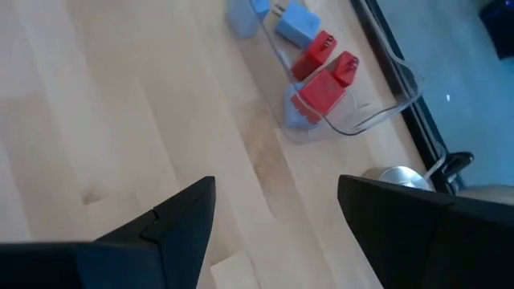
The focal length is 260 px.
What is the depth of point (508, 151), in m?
1.913
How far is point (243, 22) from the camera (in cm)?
33.8
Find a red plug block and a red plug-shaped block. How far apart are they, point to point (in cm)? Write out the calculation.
Red plug block: at (322, 92), depth ≈ 32.7 cm
Red plug-shaped block: at (315, 56), depth ≈ 33.9 cm
Offset in the image plane ≈ 5.0 cm
Depth offset = 33.9 − 32.7 = 1.2 cm
Total distance = √(offset in the image plane² + depth offset²) = √(5.0² + 1.2²) = 5.1 cm
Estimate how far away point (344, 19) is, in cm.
45.0
